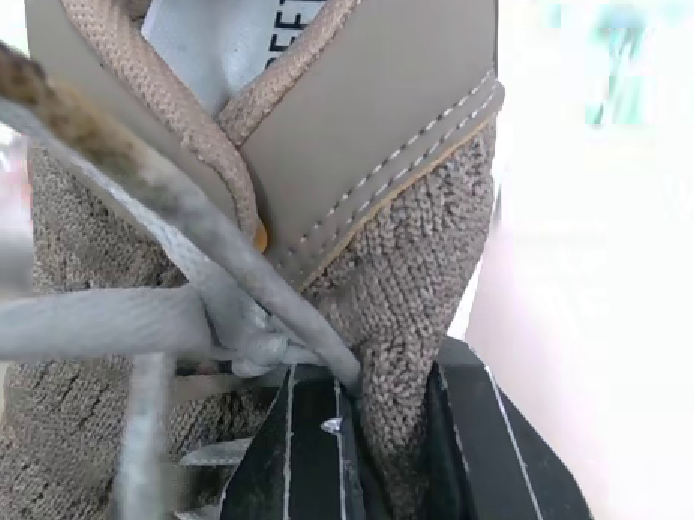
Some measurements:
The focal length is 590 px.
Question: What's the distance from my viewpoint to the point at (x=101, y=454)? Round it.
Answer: 0.09 m or so.

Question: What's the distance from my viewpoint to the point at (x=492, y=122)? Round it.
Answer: 0.08 m or so.

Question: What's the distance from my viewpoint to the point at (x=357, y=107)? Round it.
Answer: 0.08 m or so.

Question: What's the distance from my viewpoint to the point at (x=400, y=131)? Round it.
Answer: 0.08 m or so.

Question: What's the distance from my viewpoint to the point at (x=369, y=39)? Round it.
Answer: 0.08 m or so.

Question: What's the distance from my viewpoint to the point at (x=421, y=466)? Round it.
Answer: 0.07 m or so.

